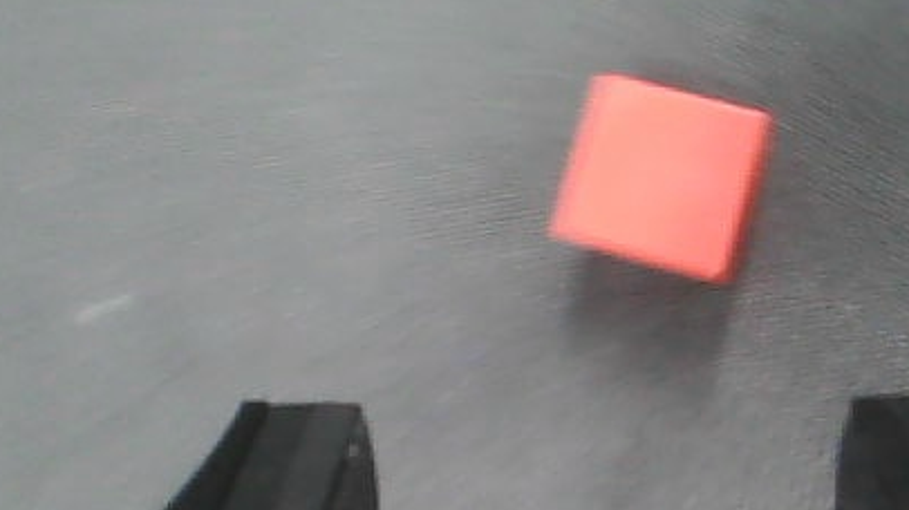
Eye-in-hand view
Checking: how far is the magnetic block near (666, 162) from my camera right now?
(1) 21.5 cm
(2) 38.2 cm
(1) 21.5 cm
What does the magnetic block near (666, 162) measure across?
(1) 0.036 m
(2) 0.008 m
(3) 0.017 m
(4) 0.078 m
(1) 0.036 m
